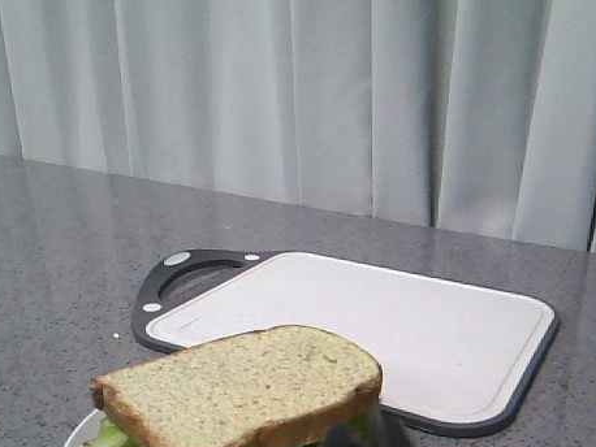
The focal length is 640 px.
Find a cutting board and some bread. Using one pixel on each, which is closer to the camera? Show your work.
Cutting board: pixel (457, 347), depth ≈ 51.4 cm
Bread: pixel (217, 406), depth ≈ 32.9 cm
Depths: 32.9 < 51.4
Closer: bread
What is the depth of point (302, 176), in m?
0.89
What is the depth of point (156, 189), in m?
0.97
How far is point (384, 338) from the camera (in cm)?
52.6
